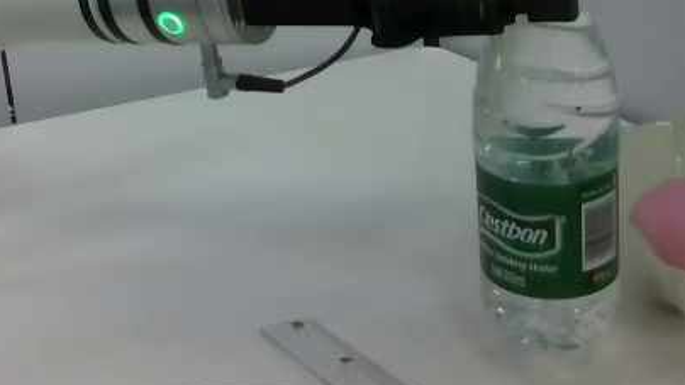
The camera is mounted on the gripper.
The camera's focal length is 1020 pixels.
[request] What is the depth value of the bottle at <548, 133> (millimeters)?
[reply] 419
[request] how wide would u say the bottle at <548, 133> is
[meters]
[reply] 0.058
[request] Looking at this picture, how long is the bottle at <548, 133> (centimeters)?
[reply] 14.6
